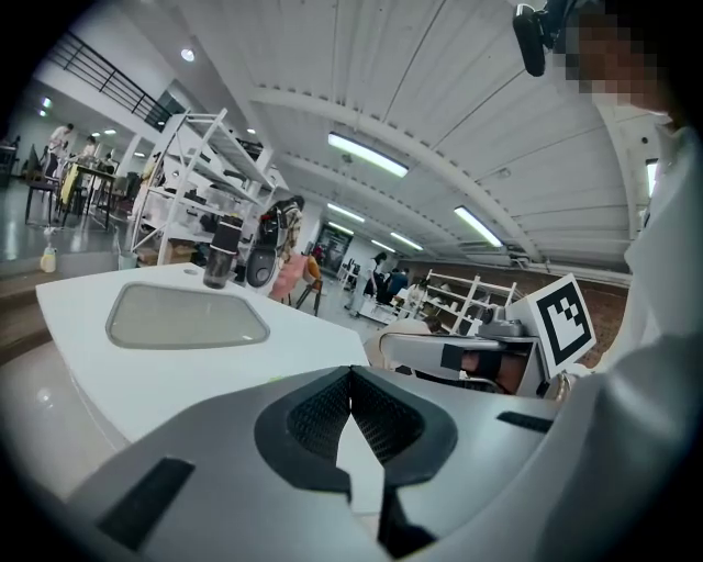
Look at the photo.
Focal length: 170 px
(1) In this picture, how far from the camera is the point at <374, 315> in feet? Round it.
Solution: 13 ft
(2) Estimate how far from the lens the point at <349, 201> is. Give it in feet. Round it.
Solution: 15 ft
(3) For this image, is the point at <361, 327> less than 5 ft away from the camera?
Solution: No
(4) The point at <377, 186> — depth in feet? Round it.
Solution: 11 ft
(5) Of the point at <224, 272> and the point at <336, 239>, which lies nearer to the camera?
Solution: The point at <224, 272>
